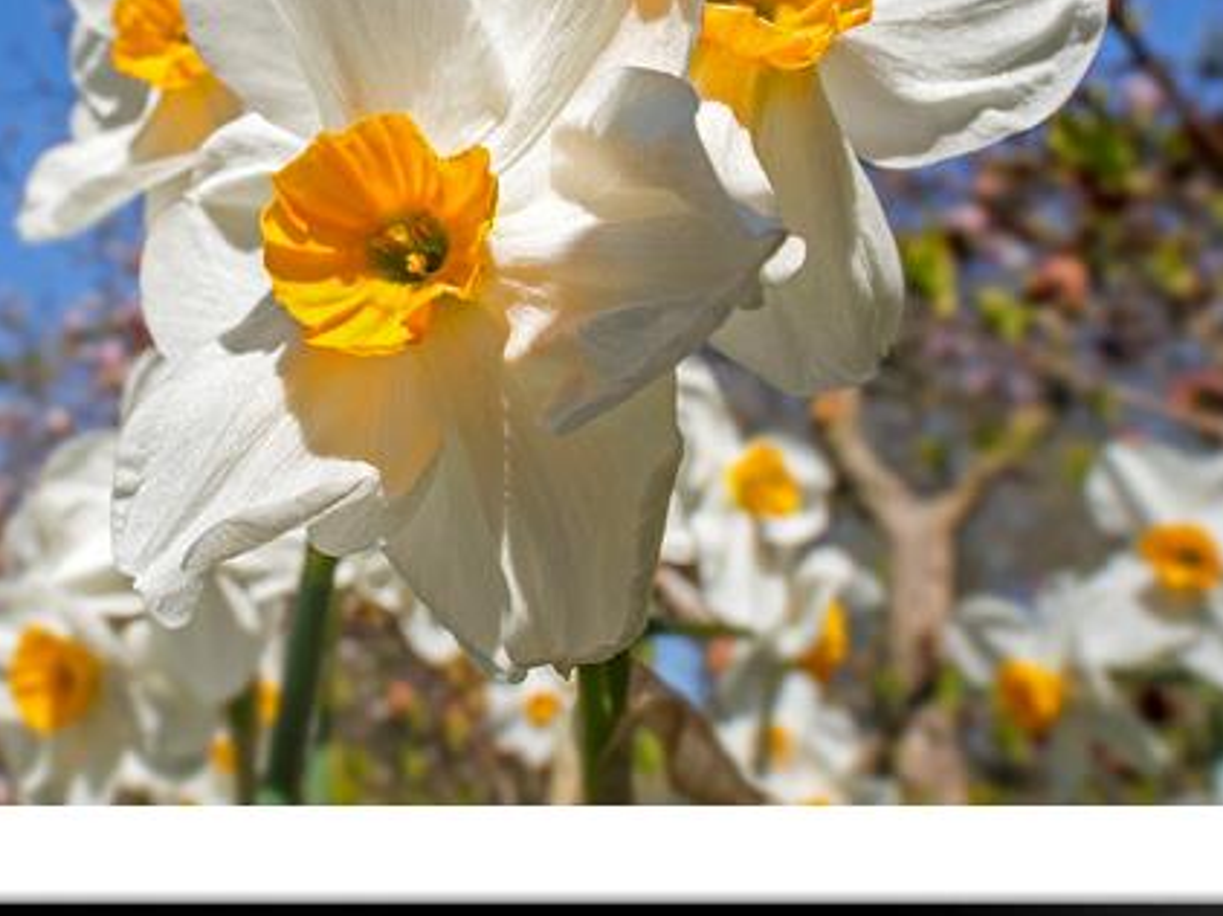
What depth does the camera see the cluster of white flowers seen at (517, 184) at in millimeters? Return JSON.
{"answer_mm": 155}
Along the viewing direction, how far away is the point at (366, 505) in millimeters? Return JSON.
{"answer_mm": 153}
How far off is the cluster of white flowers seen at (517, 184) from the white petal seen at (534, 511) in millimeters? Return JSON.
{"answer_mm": 24}
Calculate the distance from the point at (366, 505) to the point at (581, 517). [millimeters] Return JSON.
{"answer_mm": 16}
